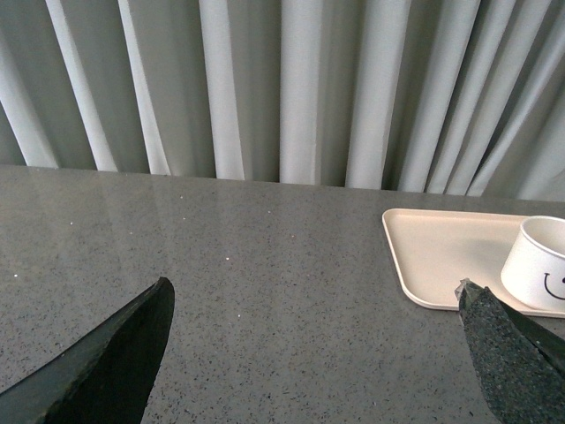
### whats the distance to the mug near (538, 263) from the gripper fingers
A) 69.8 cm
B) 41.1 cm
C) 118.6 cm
B)

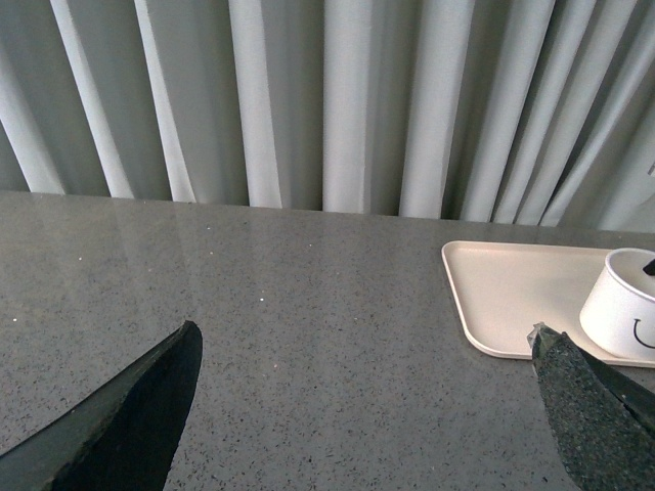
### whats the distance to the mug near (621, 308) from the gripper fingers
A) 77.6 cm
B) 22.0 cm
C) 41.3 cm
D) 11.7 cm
C)

